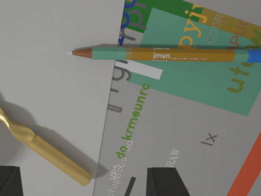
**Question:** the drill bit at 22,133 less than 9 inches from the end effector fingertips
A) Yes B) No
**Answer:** A

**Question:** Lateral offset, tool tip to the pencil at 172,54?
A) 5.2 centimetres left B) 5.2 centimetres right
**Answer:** B

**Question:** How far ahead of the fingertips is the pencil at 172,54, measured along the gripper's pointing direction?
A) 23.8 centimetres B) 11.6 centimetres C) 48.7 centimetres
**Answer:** B

